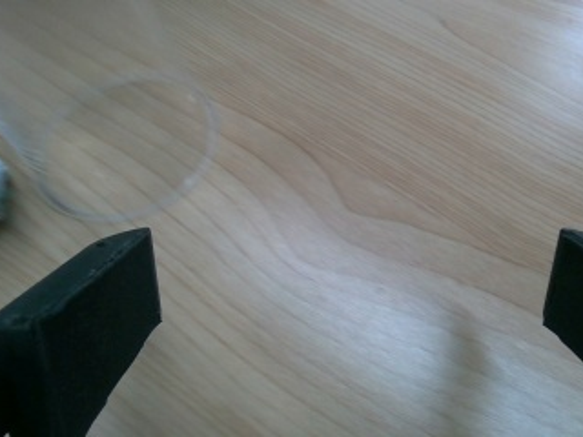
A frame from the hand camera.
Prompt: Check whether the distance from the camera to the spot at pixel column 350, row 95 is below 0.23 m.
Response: Yep.

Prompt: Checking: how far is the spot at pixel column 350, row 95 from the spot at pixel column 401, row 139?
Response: approx 0.029 m

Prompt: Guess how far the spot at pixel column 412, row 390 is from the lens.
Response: It's 0.110 m away.

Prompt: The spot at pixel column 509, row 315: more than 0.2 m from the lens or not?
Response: Nope.

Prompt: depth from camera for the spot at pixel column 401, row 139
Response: The spot at pixel column 401, row 139 sits about 0.150 m away.

